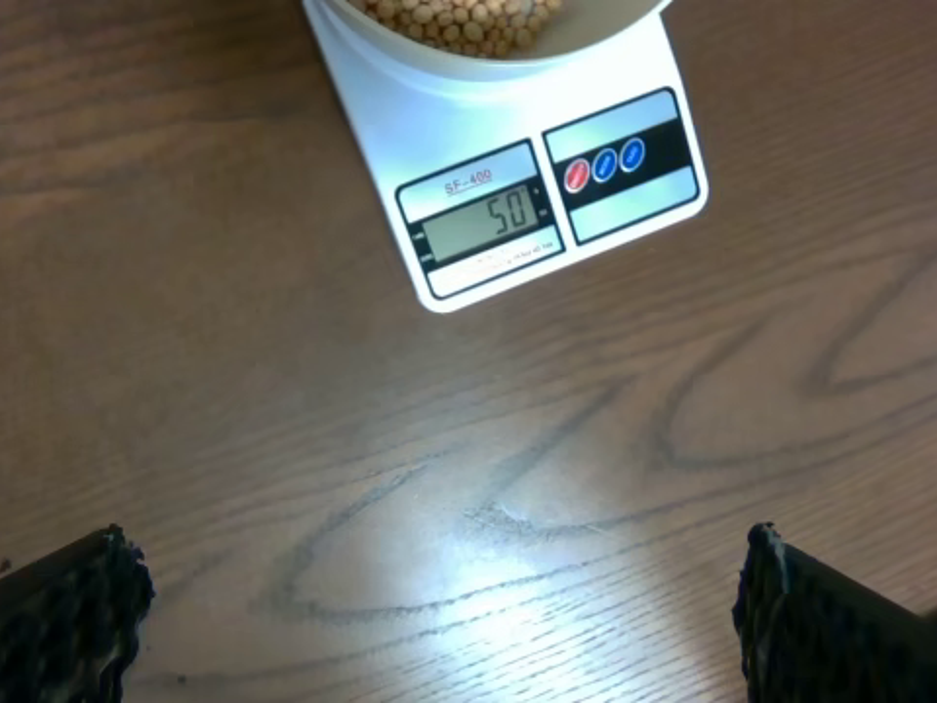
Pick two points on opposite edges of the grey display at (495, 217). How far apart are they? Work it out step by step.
Physical span ≈ 5.1 cm
Edges: (430, 242), (532, 204)
Span in pixels = √((532 − 430)² + (242 − 204)²) = 109 px
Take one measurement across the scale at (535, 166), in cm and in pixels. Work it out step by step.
Physical span ≈ 14.9 cm
Edges: (368, 160), (668, 43)
Span in pixels = √((668 − 368)² + (160 − 43)²) = 322 px
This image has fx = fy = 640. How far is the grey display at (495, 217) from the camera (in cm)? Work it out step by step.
Distance = focal length × physical span / span in pixels = 640 × 5.1 / 109 = 29.9 cm
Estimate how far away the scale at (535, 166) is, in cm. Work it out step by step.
Distance = focal length × physical span / span in pixels = 640 × 14.9 / 322 = 29.6 cm
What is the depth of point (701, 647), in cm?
34.2
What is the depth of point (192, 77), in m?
0.288
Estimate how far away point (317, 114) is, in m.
0.296
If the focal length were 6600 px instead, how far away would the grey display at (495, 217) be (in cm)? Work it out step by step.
Distance = focal length × physical span / span in pixels = 6600 × 5.1 / 109 = 308.8 cm
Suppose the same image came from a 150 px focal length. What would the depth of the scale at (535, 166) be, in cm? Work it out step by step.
Distance = focal length × physical span / span in pixels = 150 × 14.9 / 322 = 6.9 cm
